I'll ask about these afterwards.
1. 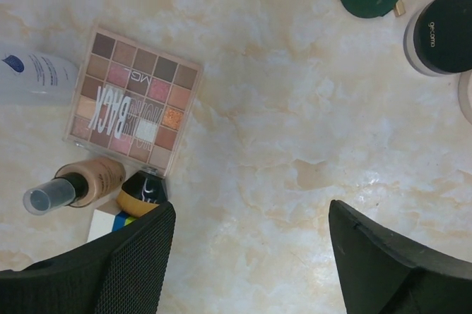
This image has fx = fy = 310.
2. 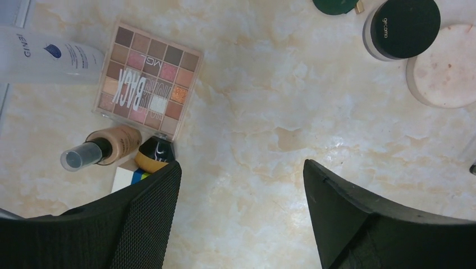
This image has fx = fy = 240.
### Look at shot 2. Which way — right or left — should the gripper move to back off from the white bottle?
right

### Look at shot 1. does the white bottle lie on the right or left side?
left

